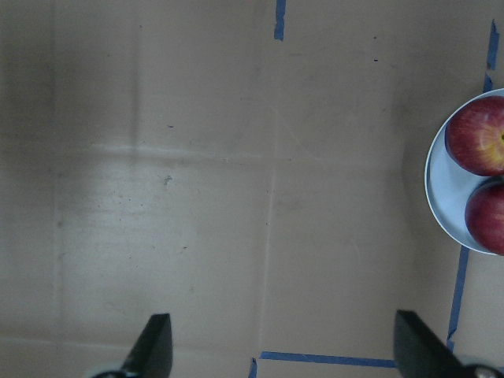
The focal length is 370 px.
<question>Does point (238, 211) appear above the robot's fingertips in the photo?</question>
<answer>yes</answer>
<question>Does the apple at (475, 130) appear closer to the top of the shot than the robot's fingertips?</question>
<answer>yes</answer>
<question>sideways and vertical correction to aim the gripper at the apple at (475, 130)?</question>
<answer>0.196m right, 0.095m up</answer>
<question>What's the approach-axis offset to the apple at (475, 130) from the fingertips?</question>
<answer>0.198m</answer>
